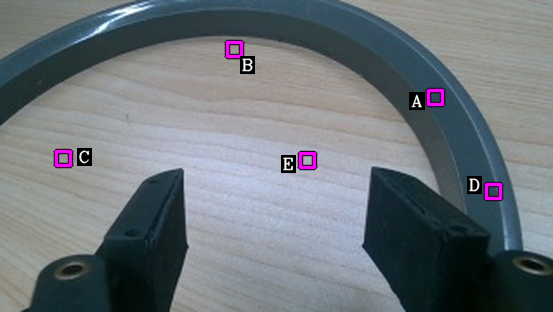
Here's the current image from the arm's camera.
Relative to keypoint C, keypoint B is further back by 3.4 centimeters.
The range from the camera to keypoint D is 12.1 centimeters.
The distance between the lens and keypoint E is 15.5 centimeters.
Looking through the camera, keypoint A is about 14.7 centimeters away.
